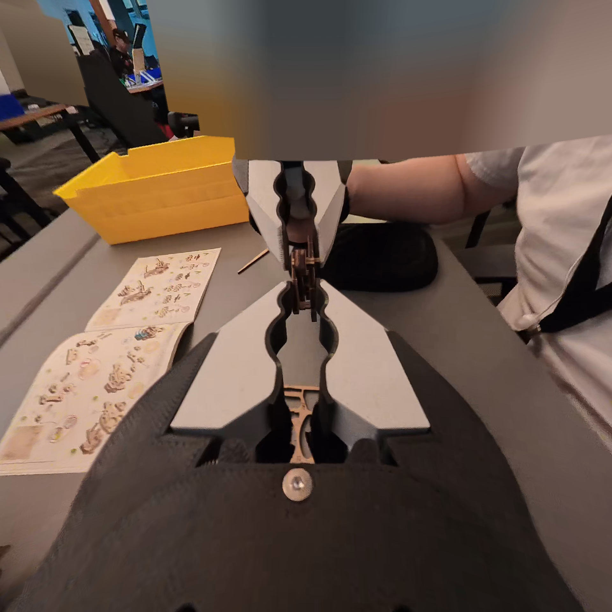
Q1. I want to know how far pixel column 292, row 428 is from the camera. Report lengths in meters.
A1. About 0.207 m.

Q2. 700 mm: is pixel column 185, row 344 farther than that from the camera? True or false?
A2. False.

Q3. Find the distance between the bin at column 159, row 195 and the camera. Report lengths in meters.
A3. About 0.405 m.

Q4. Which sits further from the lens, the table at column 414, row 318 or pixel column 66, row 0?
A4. Pixel column 66, row 0.

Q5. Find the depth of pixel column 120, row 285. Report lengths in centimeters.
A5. About 37.7 cm.

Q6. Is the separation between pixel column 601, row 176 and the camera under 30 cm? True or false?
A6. True.

